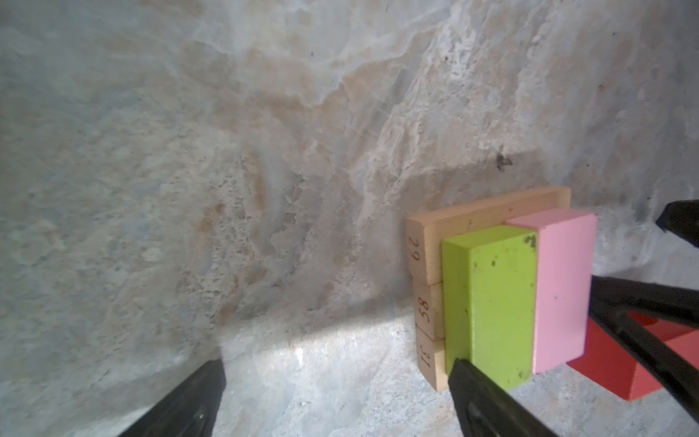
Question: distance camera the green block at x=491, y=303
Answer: 9.1 centimetres

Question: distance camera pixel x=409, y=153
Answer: 10.1 centimetres

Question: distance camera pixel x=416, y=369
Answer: 12.3 centimetres

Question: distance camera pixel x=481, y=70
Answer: 10.2 centimetres

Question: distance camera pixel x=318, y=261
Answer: 9.9 centimetres

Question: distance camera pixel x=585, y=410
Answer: 16.7 centimetres

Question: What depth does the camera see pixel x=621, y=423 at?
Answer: 18.2 centimetres

